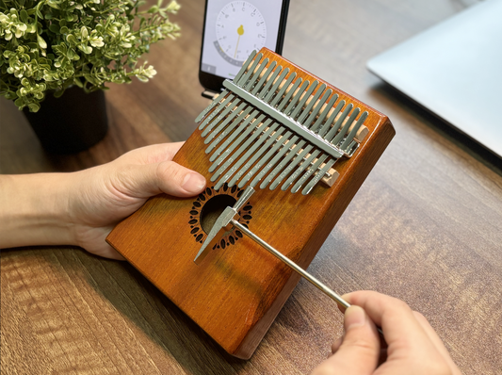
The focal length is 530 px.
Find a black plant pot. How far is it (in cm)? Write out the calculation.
Pixel: (70, 121)
Opposite edges: (34, 130), (105, 111)
Size in the image = sqrt((105 - 34)^2 + (130 - 111)^2) = 73 px
Physical size ≈ 6.7 cm
Depth = focal length * physical size / size in the image = 530 * 6.7 / 73 = 48.6 cm
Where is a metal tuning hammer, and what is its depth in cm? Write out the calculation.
Pixel: (232, 220)
Opposite edges: (217, 219), (382, 334)
Size in the image = sqrt((382 - 217)^2 + (334 - 219)^2) = 201 px
Physical size ≈ 13.7 cm
Depth = focal length * physical size / size in the image = 530 * 13.7 / 201 = 36.1 cm
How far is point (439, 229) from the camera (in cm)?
43.6
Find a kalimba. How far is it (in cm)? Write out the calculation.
Pixel: (283, 209)
Opposite edges: (184, 311), (328, 85)
Size in the image = sqrt((328 - 184)^2 + (311 - 85)^2) = 268 px
Physical size ≈ 18.5 cm
Depth = focal length * physical size / size in the image = 530 * 18.5 / 268 = 36.6 cm
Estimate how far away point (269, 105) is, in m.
0.369
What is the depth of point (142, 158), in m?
0.443
